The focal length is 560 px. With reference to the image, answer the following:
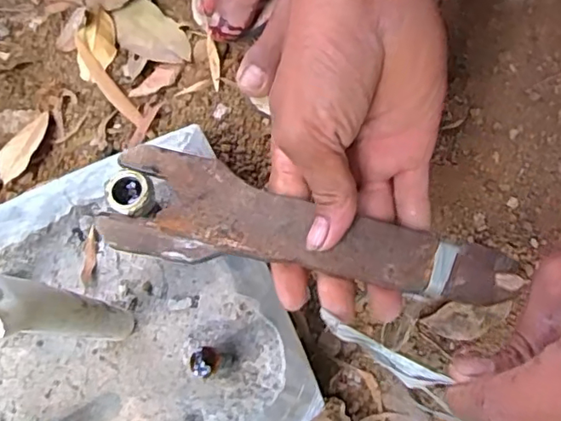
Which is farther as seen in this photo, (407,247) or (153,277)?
(153,277)

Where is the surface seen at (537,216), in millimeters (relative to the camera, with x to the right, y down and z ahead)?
(193, 4, 415)

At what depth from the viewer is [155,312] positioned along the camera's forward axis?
1.138ft

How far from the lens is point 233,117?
0.425 metres

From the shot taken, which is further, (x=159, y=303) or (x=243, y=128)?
(x=243, y=128)

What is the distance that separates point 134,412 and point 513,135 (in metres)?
0.331

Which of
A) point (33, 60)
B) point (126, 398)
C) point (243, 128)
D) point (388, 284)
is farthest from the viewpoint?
point (33, 60)

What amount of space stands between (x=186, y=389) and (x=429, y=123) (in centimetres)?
20.7

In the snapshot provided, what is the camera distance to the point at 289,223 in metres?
0.287

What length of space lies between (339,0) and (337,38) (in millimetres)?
16

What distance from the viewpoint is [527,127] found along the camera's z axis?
0.425 meters

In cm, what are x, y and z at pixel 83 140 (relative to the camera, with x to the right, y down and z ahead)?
(-15.3, -5.5, 43.9)

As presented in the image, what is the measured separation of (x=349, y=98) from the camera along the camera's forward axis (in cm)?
24.0

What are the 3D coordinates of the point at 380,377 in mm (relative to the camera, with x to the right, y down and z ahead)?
(72, 120, 405)

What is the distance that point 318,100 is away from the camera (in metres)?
0.240

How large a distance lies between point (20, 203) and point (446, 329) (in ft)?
1.003

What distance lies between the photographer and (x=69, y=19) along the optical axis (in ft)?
1.558

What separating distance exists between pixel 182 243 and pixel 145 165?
47 mm

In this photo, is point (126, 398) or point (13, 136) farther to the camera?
point (13, 136)

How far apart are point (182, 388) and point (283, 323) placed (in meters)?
0.070

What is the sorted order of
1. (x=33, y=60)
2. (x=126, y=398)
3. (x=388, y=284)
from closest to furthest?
1. (x=388, y=284)
2. (x=126, y=398)
3. (x=33, y=60)

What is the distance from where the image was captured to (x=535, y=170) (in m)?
0.420

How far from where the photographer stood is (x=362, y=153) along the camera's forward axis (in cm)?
28.7
